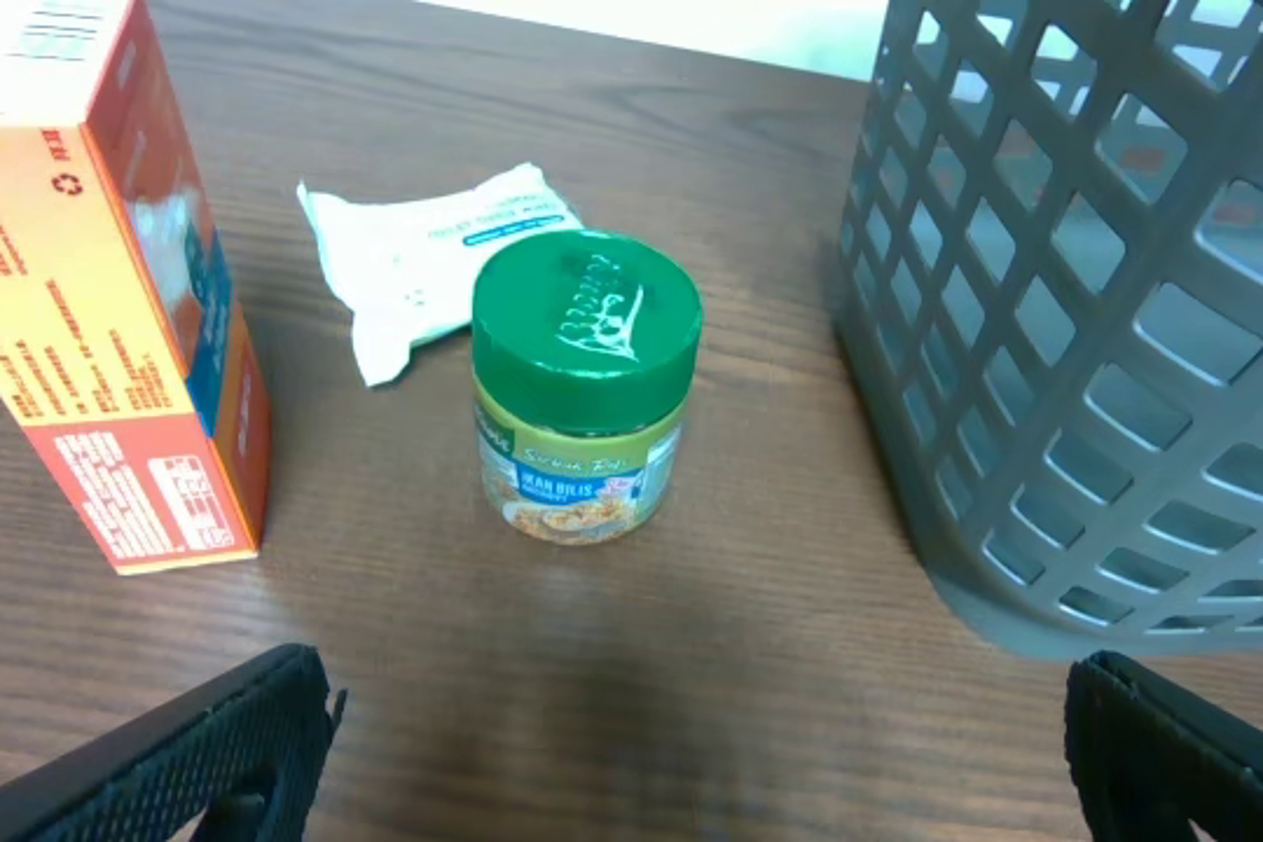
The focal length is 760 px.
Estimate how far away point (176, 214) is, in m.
0.184
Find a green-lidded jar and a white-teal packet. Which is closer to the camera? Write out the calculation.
Green-lidded jar: pixel (585, 384), depth ≈ 19.8 cm
White-teal packet: pixel (433, 235), depth ≈ 29.5 cm
Comparison: 19.8 < 29.5
Closer: green-lidded jar
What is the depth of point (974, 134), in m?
0.213
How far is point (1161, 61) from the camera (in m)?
0.139
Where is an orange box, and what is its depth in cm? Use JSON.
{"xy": [106, 305], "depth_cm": 16.1}
